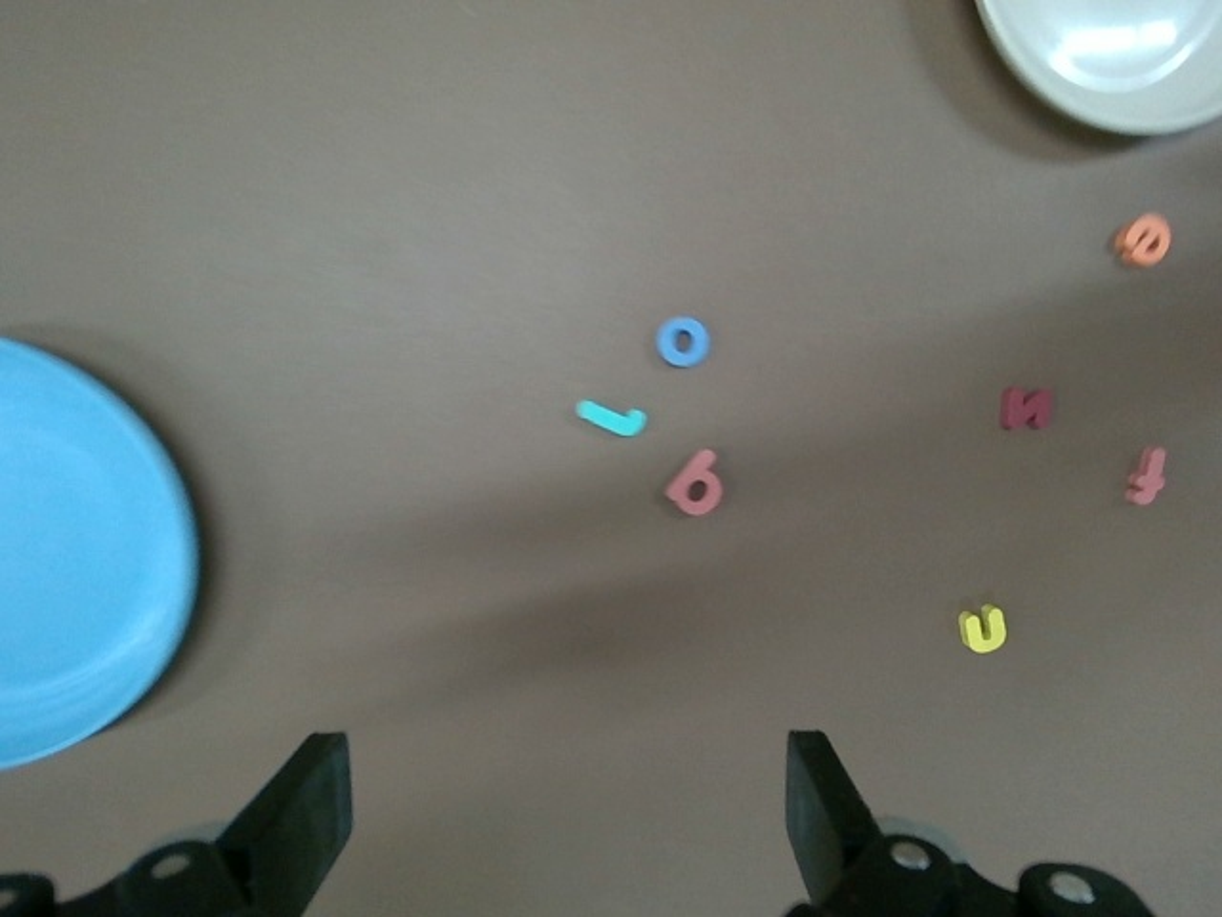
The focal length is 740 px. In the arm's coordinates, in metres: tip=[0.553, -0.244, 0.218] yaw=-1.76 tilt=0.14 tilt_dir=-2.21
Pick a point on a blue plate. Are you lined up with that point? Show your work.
Blue plate: pixel (100, 545)
Where the gripper would land: (542, 526)
Offset right in the picture ≈ -0.208 m
Offset up in the picture ≈ 0.003 m
Picture right, in the arm's axes = (cos(yaw), sin(yaw)) = (cos(-1.76), sin(-1.76)) = (-0.188, -0.982)
Picture up, in the arm's axes = (-sin(yaw), cos(yaw)) = (0.982, -0.188)
Move = offset right × picture right + offset up × picture up = -0.208 × (-0.188, -0.982) + 0.003 × (0.982, -0.188) = (0.042, 0.204) m
Goal = tip + move = (0.553, -0.244) + (0.042, 0.204) = (0.595, -0.040) m
Distance to move = √(0.042² + 0.204²) = 0.208 m
Lined up (within 0.02 m)? 0.208 ≥ 0.02, so no
